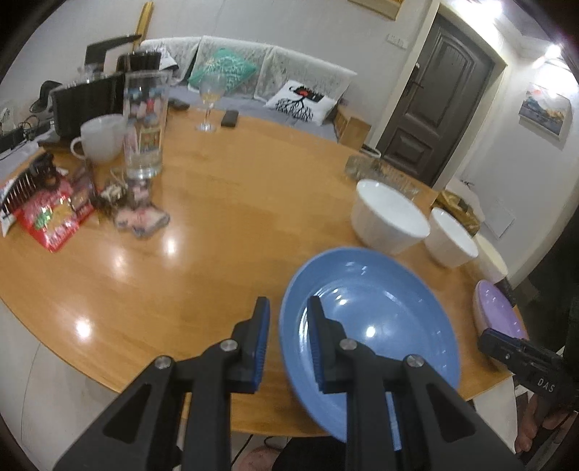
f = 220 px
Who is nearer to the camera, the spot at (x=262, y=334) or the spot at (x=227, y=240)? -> The spot at (x=262, y=334).
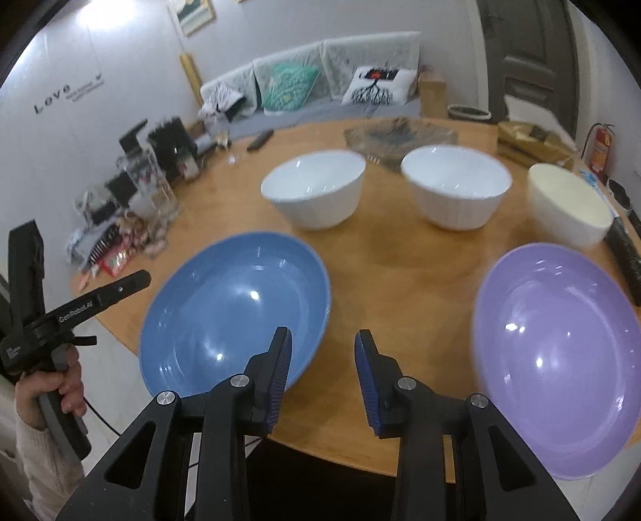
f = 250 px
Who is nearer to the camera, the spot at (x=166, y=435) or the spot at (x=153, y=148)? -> The spot at (x=166, y=435).
